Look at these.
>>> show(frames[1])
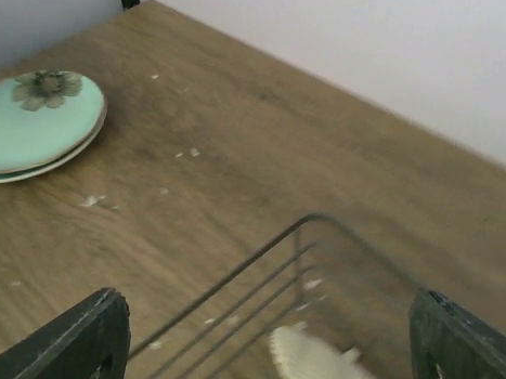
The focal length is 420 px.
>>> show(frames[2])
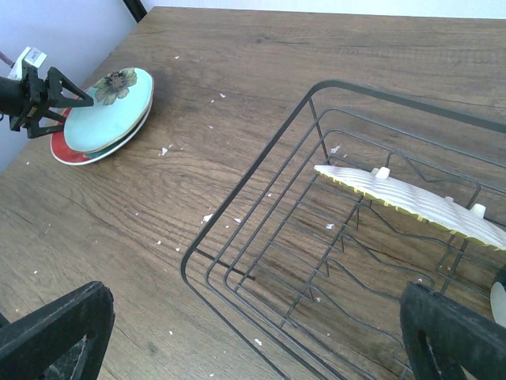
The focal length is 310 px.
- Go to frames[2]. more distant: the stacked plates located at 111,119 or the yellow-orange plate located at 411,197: stacked plates
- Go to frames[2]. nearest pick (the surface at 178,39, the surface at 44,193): surface at 44,193
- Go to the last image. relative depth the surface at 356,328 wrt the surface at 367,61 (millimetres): -173
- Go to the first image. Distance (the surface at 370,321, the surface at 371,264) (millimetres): 61
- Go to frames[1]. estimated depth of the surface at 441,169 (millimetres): 523
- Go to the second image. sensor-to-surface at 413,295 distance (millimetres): 86
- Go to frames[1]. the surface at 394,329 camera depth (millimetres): 401
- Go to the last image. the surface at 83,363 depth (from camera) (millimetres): 80
